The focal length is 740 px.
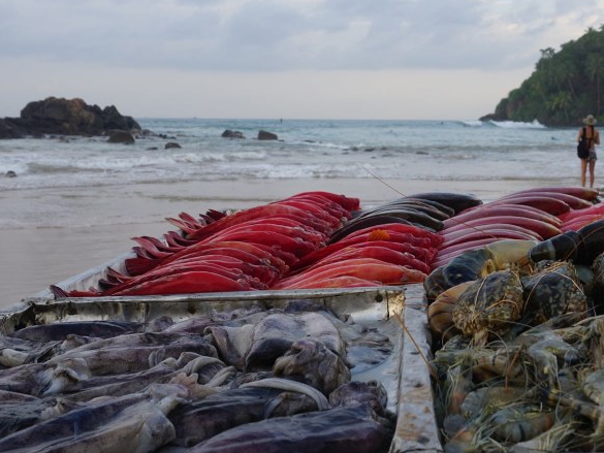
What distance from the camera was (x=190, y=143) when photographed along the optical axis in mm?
43898

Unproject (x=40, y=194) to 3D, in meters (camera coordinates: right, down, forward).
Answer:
(-5.82, -0.72, 16.89)

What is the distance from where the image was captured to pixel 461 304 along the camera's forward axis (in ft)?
9.61

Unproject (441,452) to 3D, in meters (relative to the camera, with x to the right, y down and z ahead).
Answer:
(0.39, 0.63, 2.03)

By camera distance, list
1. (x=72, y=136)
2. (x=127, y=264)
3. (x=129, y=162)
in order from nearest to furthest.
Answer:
1. (x=127, y=264)
2. (x=129, y=162)
3. (x=72, y=136)

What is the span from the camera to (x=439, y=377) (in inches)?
106

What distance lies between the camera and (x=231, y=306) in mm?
4011

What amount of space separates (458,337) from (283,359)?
71cm

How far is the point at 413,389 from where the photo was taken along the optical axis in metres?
2.50

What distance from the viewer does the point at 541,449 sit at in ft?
6.79

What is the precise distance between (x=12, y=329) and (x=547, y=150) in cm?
3541

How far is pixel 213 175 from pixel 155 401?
65.8 feet

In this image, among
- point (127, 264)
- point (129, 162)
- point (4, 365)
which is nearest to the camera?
point (4, 365)

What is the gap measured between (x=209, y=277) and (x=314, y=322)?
1370mm

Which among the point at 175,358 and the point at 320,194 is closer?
the point at 175,358

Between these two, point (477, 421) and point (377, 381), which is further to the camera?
point (377, 381)

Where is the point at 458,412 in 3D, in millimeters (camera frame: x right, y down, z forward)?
(524, 620, 2436)

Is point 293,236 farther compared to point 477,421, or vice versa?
point 293,236

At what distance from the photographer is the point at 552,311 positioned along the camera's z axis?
2.83 meters

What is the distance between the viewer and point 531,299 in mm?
2867

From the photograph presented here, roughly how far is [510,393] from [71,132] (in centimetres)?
4999

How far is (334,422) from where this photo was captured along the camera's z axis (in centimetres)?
237

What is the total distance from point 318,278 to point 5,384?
225 centimetres
